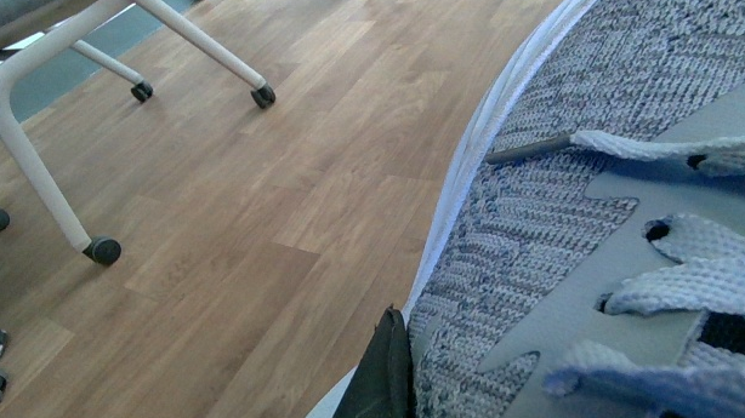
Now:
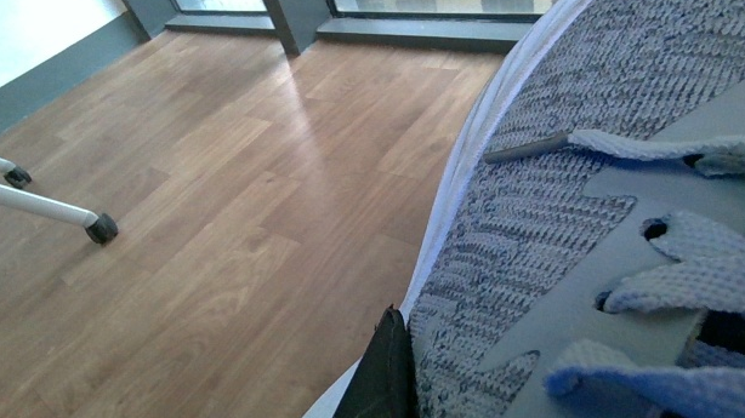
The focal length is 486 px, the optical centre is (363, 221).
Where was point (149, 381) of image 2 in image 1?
[149, 381]
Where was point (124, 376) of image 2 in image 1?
[123, 376]
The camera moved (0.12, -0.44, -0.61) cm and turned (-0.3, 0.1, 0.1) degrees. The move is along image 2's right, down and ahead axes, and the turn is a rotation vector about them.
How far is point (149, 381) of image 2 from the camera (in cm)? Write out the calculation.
Match in image 1: (149, 381)
Lens distortion: small
Corrected for the turn = (149, 381) rotated by (0.3, -0.1, -0.1) degrees = (149, 379)
Parallax in y = 379 - 381 = -2 px, too small to triangulate
Depth: about 70.4 cm
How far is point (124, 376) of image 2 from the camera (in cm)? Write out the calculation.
Match in image 1: (123, 376)
Lens distortion: small
Corrected for the turn = (123, 376) rotated by (0.3, -0.1, -0.1) degrees = (123, 374)
Parallax in y = 374 - 376 = -2 px, too small to triangulate
Depth: about 72.7 cm
